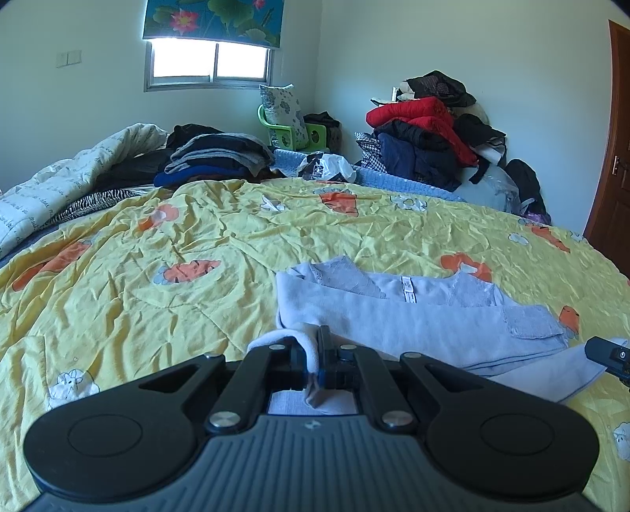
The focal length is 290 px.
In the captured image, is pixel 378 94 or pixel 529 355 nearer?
pixel 529 355

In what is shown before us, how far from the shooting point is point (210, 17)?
1524 millimetres

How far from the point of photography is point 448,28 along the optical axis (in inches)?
61.36

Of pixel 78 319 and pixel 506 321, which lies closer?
pixel 78 319

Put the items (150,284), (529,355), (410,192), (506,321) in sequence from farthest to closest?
(410,192), (150,284), (506,321), (529,355)

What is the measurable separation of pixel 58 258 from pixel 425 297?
607 millimetres

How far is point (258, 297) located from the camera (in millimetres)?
347

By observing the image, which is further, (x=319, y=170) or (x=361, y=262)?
(x=319, y=170)

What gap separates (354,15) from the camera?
2005 mm

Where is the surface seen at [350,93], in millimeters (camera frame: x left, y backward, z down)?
(-350, -2371, -1542)

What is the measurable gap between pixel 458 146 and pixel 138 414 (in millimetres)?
1797

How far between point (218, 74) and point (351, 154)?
1334 millimetres

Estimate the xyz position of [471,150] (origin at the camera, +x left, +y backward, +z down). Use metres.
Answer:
(-0.966, -1.507, -0.673)

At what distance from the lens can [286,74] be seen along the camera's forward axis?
2301mm

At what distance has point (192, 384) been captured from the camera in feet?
0.234

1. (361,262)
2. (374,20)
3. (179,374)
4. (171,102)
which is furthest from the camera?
(374,20)

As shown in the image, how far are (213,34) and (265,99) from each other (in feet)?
2.302

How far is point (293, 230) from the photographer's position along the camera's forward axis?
497 mm

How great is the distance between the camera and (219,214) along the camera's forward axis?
0.519 metres

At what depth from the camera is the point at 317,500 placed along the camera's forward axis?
0.124 feet

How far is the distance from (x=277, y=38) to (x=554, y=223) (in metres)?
2.694

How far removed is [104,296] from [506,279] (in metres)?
0.600

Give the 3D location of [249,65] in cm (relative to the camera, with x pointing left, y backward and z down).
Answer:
(51.9, -203.0, -164.3)
